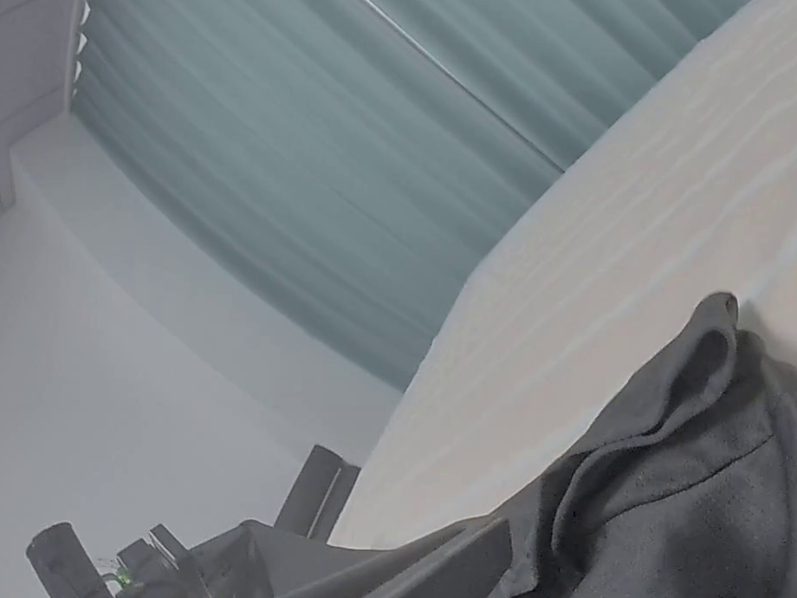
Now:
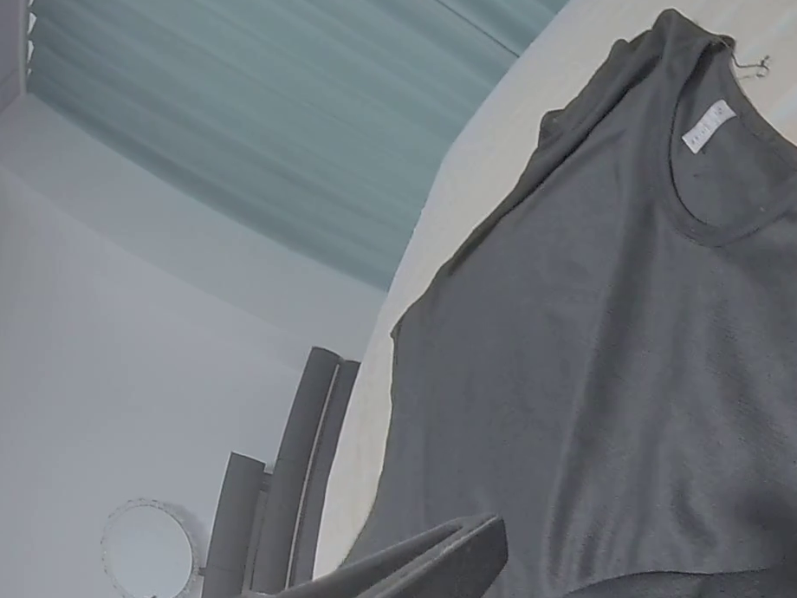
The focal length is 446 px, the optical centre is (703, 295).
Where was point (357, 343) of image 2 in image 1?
[362, 449]
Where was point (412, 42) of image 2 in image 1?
[450, 140]
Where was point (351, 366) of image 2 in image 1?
[353, 470]
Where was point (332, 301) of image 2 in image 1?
[341, 395]
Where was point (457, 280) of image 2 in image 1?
hidden
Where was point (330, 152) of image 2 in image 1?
[355, 243]
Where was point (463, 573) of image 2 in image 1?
on the gripper
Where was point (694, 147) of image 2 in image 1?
out of view
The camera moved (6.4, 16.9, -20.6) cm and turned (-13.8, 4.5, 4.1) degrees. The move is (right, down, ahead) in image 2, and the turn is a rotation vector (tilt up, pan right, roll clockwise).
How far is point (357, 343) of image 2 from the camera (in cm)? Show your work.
Match in image 1: (362, 449)
Lens distortion: too large to triangulate
Depth ≈ 200.1 cm
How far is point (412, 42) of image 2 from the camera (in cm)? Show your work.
Match in image 1: (450, 140)
Lens distortion: too large to triangulate
Depth ≈ 130.7 cm
